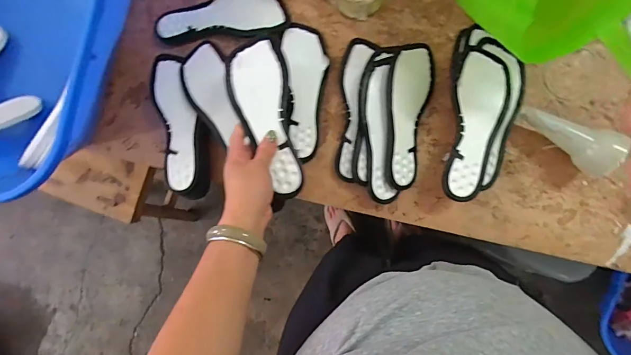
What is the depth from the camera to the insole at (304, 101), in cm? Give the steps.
Opposite edges: (295, 24), (308, 160)
Real size across the line of sight ~ 22.8 cm
Apparent size = sqrt((308 - 295)**2 + (160 - 24)**2) = 137 px
Focal length ~ 360 px
Depth = focal length * real size / apparent size = 360 * 22.8 / 137 = 59.9 cm
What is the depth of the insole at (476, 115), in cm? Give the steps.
Opposite edges: (483, 50), (468, 201)
Real size across the line of sight ~ 22.6 cm
Apparent size = sqrt((483 - 468)**2 + (201 - 50)**2) = 152 px
Depth = focal length * real size / apparent size = 360 * 22.6 / 152 = 53.5 cm
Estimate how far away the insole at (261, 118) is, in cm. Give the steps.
Opposite edges: (251, 43), (287, 198)
Real size across the line of sight ~ 21.4 cm
Apparent size = sqrt((287 - 251)**2 + (198 - 43)**2) = 159 px
Depth = focal length * real size / apparent size = 360 * 21.4 / 159 = 48.5 cm
